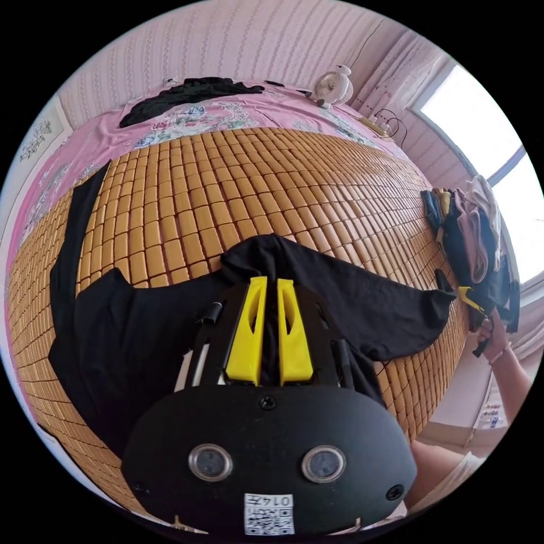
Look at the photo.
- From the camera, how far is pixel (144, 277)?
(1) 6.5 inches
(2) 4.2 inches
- (1) 6.5 inches
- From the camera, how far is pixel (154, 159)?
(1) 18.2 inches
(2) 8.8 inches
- (2) 8.8 inches
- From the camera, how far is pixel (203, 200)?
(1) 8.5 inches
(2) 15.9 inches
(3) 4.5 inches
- (1) 8.5 inches
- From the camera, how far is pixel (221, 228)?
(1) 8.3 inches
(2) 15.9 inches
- (1) 8.3 inches
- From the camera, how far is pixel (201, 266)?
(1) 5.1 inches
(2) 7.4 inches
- (2) 7.4 inches
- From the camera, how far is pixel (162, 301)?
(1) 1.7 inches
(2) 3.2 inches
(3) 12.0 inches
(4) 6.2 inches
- (4) 6.2 inches
